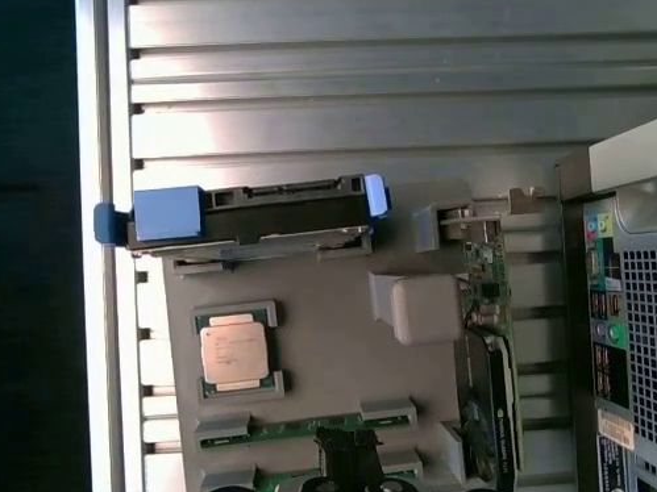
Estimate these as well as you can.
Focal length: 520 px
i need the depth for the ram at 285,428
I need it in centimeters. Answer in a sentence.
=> The z-distance from the camera to the ram at 285,428 is 34.3 centimeters.
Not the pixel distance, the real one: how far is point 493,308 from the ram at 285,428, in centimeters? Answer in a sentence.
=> The direct distance between point 493,308 and the ram at 285,428 works out to 15.6 centimeters.
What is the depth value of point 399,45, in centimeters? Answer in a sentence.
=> Point 399,45 is at a depth of 38.1 centimeters.
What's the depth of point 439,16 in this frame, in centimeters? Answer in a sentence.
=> From the lens, point 439,16 is about 38.3 centimeters away.
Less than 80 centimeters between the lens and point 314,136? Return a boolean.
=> True
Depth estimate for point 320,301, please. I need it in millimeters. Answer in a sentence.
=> From the lens, point 320,301 is about 362 millimeters away.
